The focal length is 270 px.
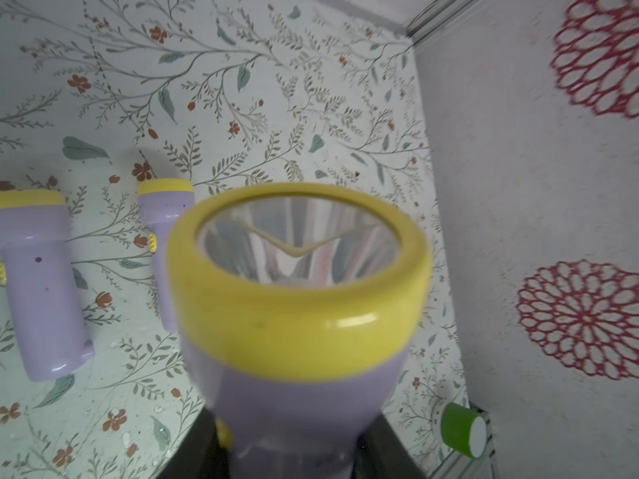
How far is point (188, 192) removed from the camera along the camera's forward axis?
22.2 centimetres

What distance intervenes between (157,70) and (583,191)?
594 millimetres

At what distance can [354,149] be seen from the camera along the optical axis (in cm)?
40.3

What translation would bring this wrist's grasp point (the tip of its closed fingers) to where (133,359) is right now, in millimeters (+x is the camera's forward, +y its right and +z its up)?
(122, -151, -48)

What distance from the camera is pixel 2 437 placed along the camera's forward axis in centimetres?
16.7

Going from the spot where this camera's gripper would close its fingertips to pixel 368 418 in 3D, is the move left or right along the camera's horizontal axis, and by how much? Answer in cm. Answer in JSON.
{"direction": "right", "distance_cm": 2.1}

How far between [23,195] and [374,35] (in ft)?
1.686

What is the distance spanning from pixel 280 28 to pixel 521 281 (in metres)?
0.553

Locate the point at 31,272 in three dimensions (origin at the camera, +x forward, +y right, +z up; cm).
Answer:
(16.0, -19.1, -2.1)

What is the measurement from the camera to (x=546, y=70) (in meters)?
0.460

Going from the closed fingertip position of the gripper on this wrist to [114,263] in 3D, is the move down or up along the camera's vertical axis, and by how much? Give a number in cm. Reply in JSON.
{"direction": "up", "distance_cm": 3.0}

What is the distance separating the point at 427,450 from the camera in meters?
0.440

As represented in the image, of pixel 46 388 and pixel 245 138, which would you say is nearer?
pixel 46 388

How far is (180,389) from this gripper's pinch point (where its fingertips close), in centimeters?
20.2

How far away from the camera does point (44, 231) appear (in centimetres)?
16.4

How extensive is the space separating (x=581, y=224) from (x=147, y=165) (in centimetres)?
59.9

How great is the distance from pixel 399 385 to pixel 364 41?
1.672 feet

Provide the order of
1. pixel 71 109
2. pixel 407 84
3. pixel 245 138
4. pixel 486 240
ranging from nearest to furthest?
1. pixel 71 109
2. pixel 245 138
3. pixel 407 84
4. pixel 486 240

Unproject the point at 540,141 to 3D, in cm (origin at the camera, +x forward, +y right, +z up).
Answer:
(47.5, 35.8, 15.0)

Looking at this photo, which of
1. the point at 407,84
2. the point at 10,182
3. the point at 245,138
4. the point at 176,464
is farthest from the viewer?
the point at 407,84

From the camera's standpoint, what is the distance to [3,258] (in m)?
0.155

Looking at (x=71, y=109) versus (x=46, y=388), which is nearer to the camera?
(x=46, y=388)

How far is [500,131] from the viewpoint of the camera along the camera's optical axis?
0.517 m

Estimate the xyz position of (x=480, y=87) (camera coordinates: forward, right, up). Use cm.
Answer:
(53.3, 29.8, 26.8)

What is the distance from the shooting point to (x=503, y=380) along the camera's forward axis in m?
0.561

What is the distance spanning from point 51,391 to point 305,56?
427 mm

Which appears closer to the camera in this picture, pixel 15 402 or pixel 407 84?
pixel 15 402
